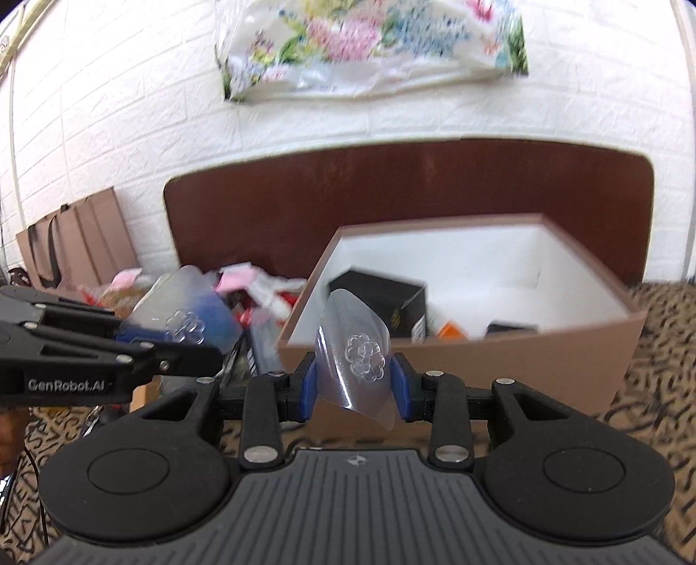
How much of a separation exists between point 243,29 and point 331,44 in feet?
0.43

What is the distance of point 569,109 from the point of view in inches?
15.19

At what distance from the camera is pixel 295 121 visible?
1.466 feet

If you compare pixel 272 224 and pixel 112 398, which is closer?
pixel 112 398

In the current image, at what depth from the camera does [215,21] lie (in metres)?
0.37

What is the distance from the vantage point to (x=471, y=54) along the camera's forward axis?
0.34m

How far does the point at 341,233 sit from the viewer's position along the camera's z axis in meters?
0.46

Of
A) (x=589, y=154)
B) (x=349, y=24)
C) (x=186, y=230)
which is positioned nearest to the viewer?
(x=349, y=24)

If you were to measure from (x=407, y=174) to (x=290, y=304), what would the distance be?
0.25 meters

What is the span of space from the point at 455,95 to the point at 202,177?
1.396 feet

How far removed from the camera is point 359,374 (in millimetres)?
132

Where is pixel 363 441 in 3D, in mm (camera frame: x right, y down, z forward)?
(6, 148, 279)

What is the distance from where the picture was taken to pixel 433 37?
34.0 cm

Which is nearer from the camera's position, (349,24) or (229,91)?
(349,24)

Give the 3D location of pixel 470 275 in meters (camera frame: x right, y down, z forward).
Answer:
(0.170, -0.013, 0.470)

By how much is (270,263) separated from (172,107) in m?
0.34

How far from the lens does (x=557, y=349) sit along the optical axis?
20.1cm
